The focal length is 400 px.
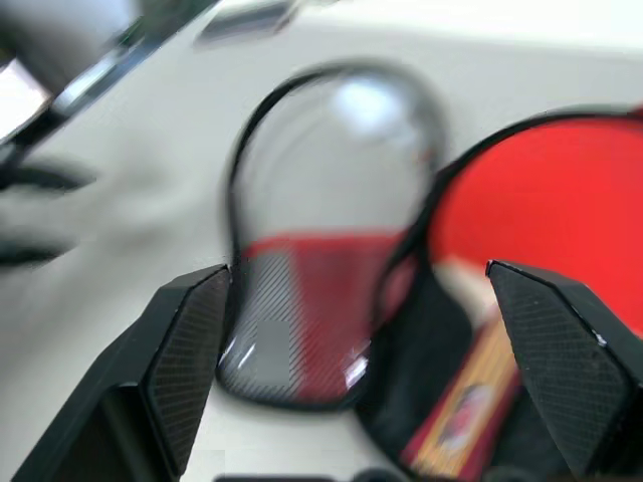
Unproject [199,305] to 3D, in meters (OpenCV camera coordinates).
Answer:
(-0.024, 0.014, 0.083)

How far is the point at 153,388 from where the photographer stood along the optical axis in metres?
0.06

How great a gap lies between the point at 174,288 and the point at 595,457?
0.08 m

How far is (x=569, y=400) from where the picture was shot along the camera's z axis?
0.07 meters

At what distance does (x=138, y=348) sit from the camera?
0.213ft

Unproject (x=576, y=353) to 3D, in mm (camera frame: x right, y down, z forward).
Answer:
(46, 20, 70)

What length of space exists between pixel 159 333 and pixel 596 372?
0.07 m

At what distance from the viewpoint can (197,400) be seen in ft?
0.27

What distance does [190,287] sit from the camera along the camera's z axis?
8.1cm

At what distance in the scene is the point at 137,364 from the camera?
0.203 ft

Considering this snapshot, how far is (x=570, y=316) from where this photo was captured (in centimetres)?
7.1

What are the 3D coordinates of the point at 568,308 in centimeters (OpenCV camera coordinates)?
(4.6, 1.3, 7.2)

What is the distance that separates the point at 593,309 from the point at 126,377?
3.16 inches

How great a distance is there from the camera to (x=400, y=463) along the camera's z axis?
6.71 inches

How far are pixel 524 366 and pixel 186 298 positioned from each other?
75 mm

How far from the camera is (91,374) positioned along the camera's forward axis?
6.2 cm

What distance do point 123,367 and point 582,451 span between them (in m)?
0.08
